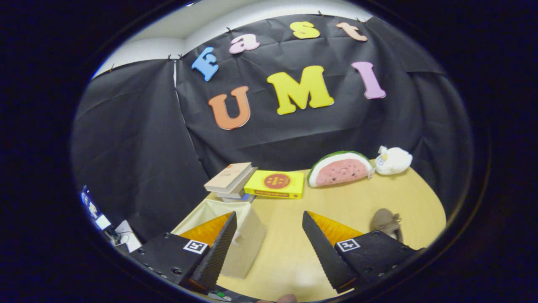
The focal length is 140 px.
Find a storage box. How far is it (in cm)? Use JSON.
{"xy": [249, 236], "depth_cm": 28.5}
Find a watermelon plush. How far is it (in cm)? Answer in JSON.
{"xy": [344, 166], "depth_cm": 51.3}
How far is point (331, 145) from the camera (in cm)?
79.8
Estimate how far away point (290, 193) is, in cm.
53.6
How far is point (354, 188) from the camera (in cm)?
48.7
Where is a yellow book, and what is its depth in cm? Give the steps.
Position in the image: (279, 184)
Edge pixels: (246, 183), (303, 185)
Apparent size = √((303 - 246)² + (185 - 183)²) = 57 px
True size ≈ 26.7 cm
Depth = focal length · true size / apparent size = 140 · 26.7 / 57 = 65.6 cm
